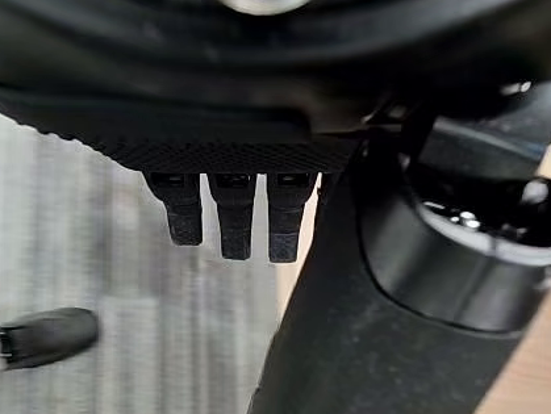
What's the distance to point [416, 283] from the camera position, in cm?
6.1 centimetres or so.

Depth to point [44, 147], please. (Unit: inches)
23.2 inches or so.

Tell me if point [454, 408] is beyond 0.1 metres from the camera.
Nope

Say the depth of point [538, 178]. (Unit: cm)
Somewhere near 6.5 centimetres.

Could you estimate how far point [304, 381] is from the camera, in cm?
The camera is 7.8 centimetres from point [304, 381].

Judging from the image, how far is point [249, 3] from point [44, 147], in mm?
The distance is about 641 millimetres.

